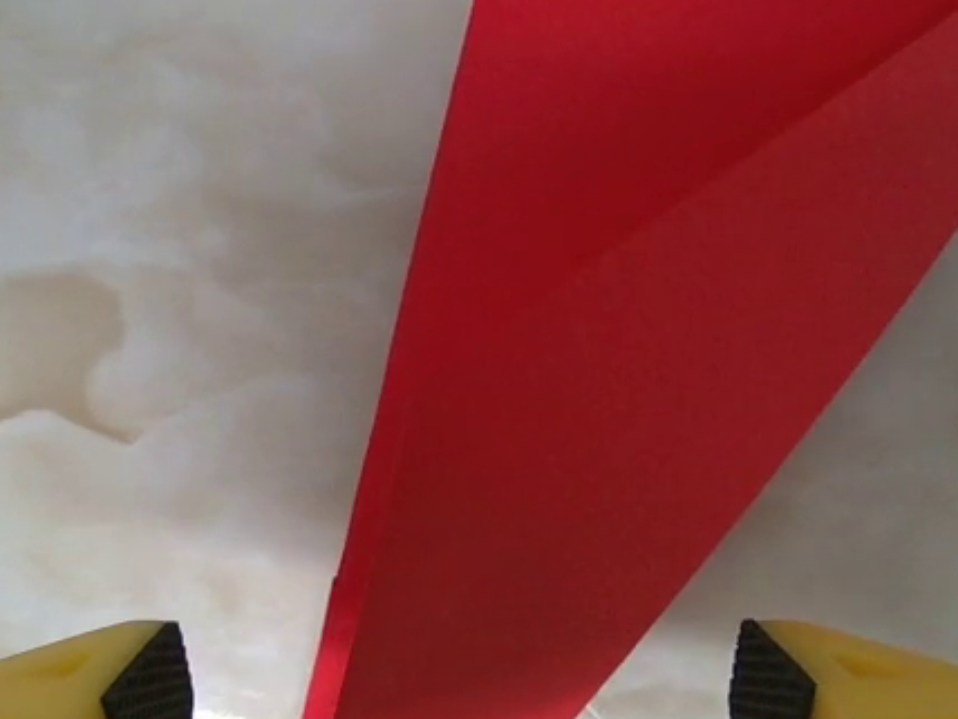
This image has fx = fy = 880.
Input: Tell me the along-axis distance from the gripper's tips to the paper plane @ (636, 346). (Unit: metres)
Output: 0.041 m
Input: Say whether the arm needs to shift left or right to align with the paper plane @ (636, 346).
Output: right
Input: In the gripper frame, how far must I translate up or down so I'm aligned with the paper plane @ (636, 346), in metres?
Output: up: 0.017 m
